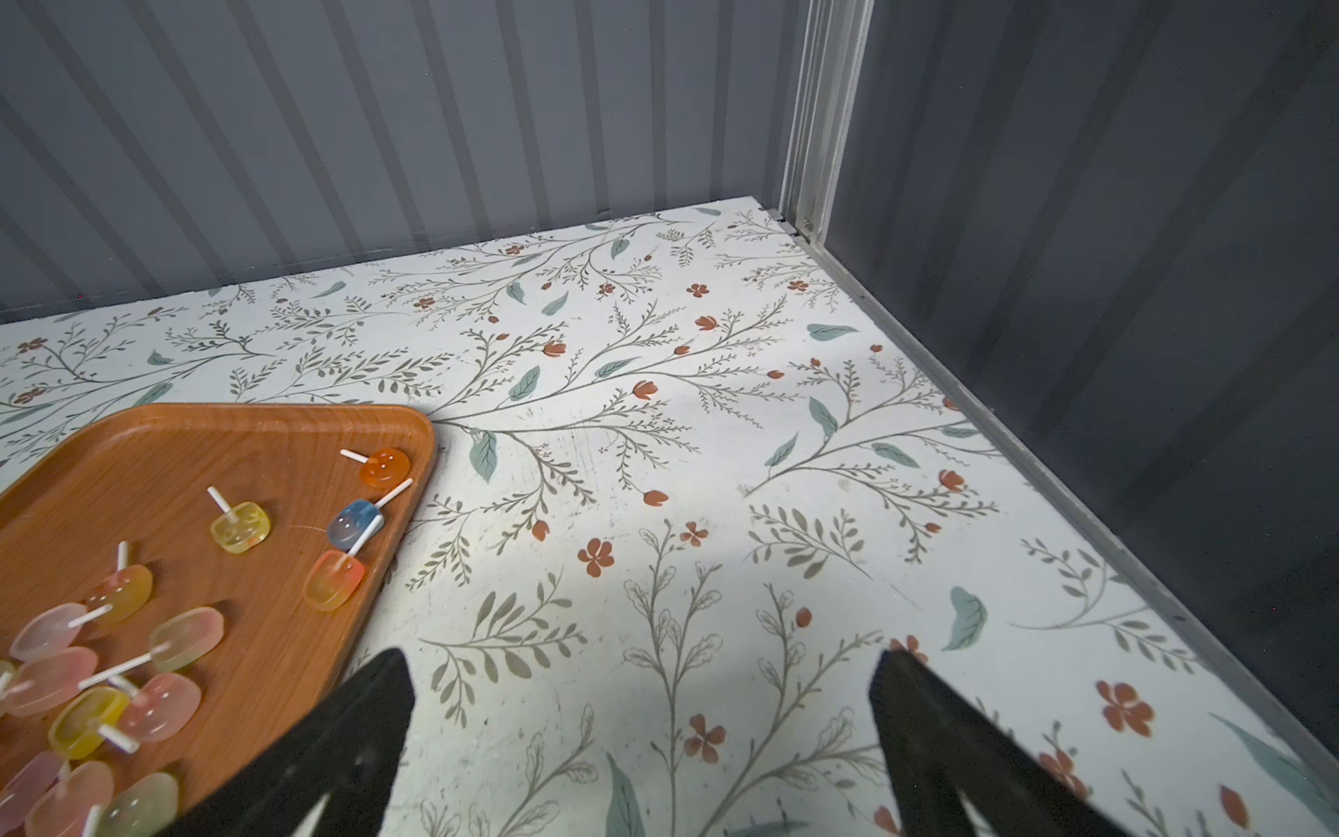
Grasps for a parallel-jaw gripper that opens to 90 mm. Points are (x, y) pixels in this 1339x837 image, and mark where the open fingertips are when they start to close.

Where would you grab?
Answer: [[195, 571], [271, 491]]

